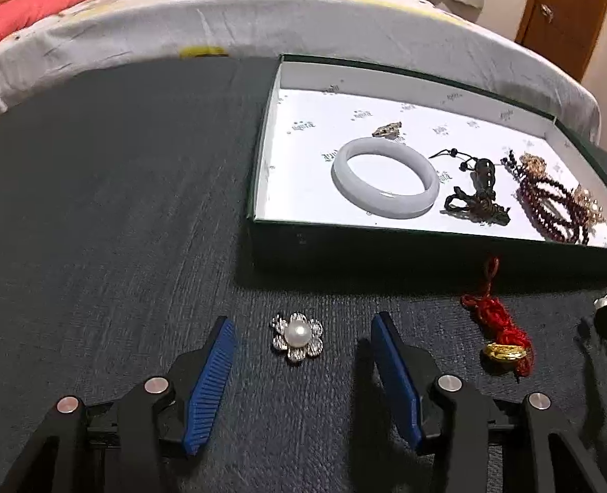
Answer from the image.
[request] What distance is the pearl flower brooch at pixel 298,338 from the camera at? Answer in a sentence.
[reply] Seen from the camera, the pearl flower brooch at pixel 298,338 lies at a depth of 0.121 meters.
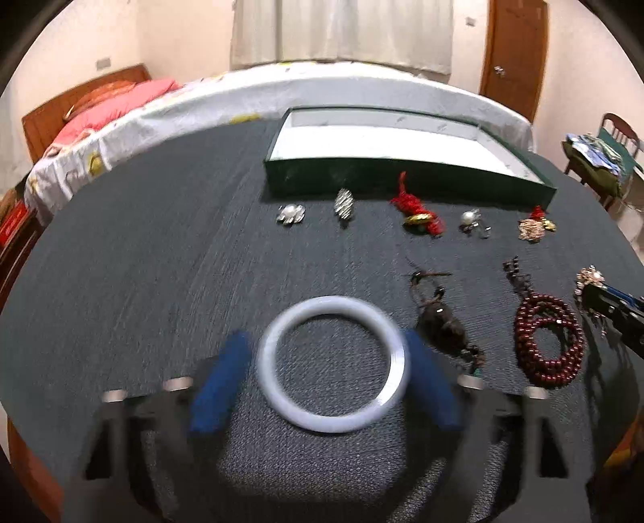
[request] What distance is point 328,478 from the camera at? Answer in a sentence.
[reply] Seen from the camera, point 328,478 lies at a depth of 0.076 meters.
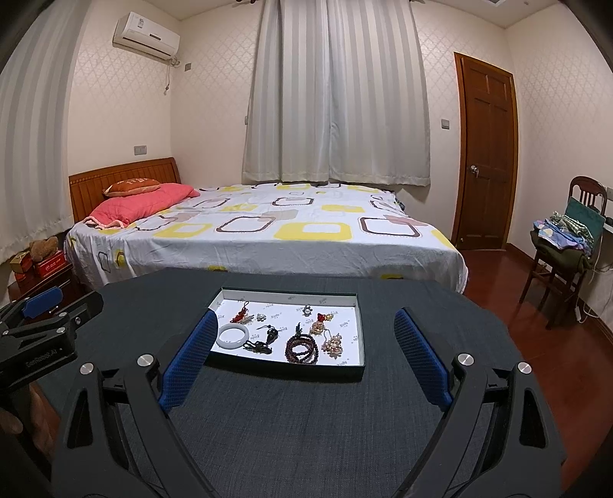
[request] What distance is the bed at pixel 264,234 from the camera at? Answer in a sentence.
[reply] Seen from the camera, the bed at pixel 264,234 lies at a depth of 0.799 meters.
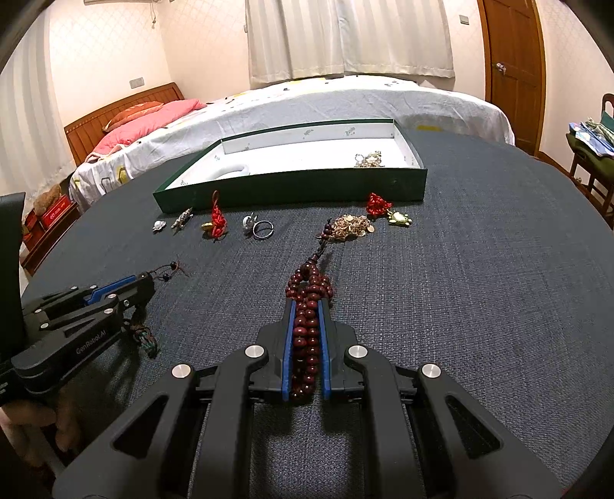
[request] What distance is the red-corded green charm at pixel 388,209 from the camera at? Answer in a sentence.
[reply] Seen from the camera, the red-corded green charm at pixel 388,209 lies at a depth of 0.198 meters.
